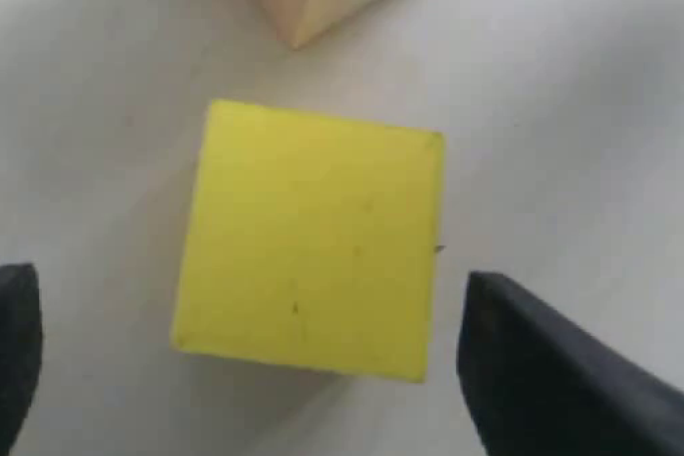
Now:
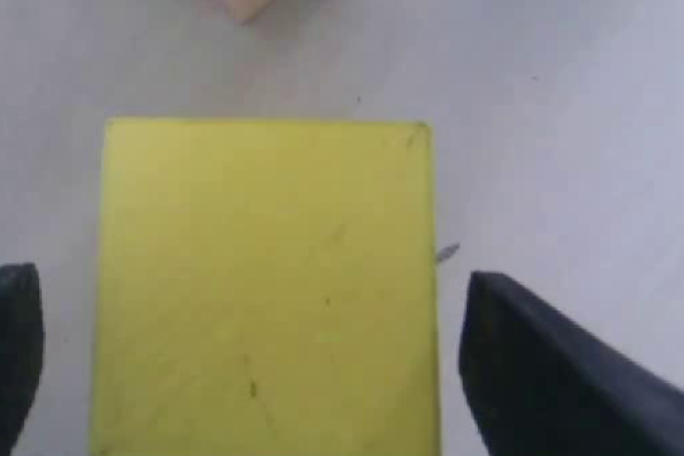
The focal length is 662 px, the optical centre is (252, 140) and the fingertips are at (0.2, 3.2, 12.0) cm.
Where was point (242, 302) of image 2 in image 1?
[294, 245]
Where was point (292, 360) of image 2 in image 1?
[326, 291]
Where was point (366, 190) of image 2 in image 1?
[392, 176]
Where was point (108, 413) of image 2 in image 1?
[188, 312]
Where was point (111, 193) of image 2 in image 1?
[209, 153]
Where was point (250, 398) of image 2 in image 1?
[293, 314]
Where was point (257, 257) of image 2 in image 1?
[308, 213]
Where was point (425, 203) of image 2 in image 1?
[435, 188]
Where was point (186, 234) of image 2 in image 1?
[260, 190]
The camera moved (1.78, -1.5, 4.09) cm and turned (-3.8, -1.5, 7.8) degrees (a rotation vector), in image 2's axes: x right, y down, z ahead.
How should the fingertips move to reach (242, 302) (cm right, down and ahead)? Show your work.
Same point in image 1: (294, 245)
Lens distortion: small
Corrected for the turn = (294, 245) rotated by (3.8, 1.5, -7.8) degrees = (322, 193)
Parallax in y = 193 - 302 = -109 px
Pixels from centre = 193 - 140 = 53 px
Depth = (focal length * move down - pixels from centre * move ahead) / parallax = (662 * (-1.5) - 53 * 4.09) / (-109) = (-993 - 216.77) / (-109) = -1209.77 / (-109) = 11.1 cm
Right of the camera = (x - centre x) * depth / focal length = (242 - 252) * 11.1 / 662 = -0.2 cm
Down from the camera = (y - centre y) * depth / focal length = (302 - 140) * 11.1 / 662 = 2.7 cm
Offset = (right, down, depth) - fingertips = (-0.2, 2.7, 11.1) - (0.2, 3.2, 12.0) = (-0.4, -0.5, -0.9) cm
Between the fingers? yes
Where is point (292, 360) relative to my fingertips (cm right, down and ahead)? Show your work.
Same point in image 1: (326, 291)
Lens distortion: small
Corrected for the turn = (326, 291) rotated by (3.8, 1.5, -7.8) degrees = (359, 234)
Parallax in y = 234 - 360 = -126 px
Pixels from centre = 234 - 140 = 94 px
Depth = (focal length * move down - pixels from centre * move ahead) / parallax = (662 * (-1.5) - 94 * 4.09) / (-126) = (-993 - 384.46) / (-126) = -1377.46 / (-126) = 10.9 cm
Right of the camera = (x - centre x) * depth / focal length = (292 - 252) * 10.9 / 662 = 0.7 cm
Down from the camera = (y - centre y) * depth / focal length = (360 - 140) * 10.9 / 662 = 3.6 cm
Offset = (right, down, depth) - fingertips = (0.7, 3.6, 10.9) - (0.2, 3.2, 12.0) = (0.5, 0.4, -1.1) cm
Between the fingers? yes
